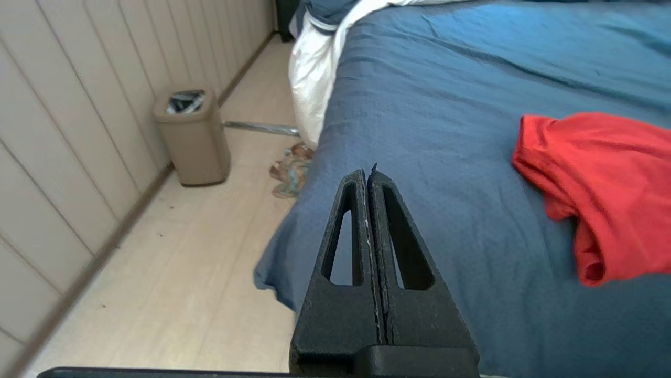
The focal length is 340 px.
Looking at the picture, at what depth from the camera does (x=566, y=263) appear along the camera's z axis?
0.349 metres

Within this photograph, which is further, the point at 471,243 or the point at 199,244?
the point at 199,244

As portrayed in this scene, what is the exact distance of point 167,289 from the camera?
1.097 metres

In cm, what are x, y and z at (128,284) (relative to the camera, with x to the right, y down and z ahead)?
(-68.2, 30.2, 111.2)

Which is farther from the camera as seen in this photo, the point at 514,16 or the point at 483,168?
the point at 514,16

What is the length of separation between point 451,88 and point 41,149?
1.020 m

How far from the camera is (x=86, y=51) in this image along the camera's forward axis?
96.8 centimetres

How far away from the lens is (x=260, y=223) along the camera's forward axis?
4.153 feet

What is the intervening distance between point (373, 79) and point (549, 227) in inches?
12.93

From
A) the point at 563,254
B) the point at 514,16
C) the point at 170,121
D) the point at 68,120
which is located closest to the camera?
the point at 563,254

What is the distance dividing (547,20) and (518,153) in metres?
0.504

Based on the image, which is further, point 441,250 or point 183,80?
point 183,80

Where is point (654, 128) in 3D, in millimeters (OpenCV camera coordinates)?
(372, -75, 392)

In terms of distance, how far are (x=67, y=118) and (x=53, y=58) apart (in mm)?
156

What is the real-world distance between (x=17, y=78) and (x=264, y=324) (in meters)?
0.882

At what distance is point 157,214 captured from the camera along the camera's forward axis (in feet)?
4.261

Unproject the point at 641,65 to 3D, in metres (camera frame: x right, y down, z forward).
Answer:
(0.521, -0.218, 0.573)

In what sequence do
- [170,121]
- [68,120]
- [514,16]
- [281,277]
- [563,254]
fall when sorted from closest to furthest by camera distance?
1. [563,254]
2. [281,277]
3. [514,16]
4. [68,120]
5. [170,121]

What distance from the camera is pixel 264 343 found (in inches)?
38.12

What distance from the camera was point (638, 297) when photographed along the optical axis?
343 millimetres

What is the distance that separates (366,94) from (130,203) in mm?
1102

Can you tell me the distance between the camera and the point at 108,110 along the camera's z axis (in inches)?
42.58

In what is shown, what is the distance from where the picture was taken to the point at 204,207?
1324mm
